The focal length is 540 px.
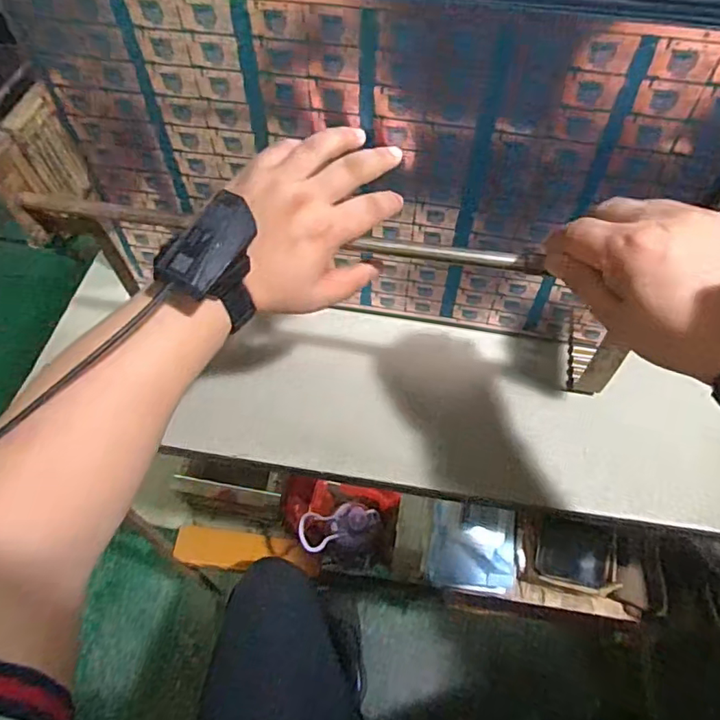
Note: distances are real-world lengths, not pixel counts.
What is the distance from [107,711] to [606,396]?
3.949ft

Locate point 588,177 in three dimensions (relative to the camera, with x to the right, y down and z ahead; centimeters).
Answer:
(17.0, -13.5, 39.9)

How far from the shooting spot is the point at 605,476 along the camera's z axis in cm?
48.9

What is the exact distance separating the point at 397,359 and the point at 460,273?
111mm

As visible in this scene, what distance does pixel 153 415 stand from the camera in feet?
1.081

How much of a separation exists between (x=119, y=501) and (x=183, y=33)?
315 mm

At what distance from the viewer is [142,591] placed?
4.053ft

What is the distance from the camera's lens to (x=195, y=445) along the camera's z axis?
1.606 feet

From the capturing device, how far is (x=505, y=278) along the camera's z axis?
1.659 feet

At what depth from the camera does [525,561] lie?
0.674 meters

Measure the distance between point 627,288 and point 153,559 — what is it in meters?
1.259

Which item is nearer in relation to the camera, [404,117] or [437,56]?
[437,56]

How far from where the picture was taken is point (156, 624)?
1213 millimetres

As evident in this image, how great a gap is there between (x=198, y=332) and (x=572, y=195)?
297 millimetres

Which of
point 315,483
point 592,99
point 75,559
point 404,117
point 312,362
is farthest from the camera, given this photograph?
point 315,483

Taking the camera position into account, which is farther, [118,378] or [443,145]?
[443,145]

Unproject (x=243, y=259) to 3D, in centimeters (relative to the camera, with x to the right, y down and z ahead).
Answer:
(-7.6, -6.6, 35.1)

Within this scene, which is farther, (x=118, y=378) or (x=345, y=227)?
(x=345, y=227)

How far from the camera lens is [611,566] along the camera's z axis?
652 millimetres

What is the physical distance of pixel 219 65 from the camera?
38.6cm

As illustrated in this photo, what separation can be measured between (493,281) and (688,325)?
0.247m

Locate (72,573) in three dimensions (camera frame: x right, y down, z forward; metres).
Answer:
(-0.156, 0.115, 0.291)

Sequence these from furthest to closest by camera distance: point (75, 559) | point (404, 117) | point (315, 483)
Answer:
1. point (315, 483)
2. point (404, 117)
3. point (75, 559)
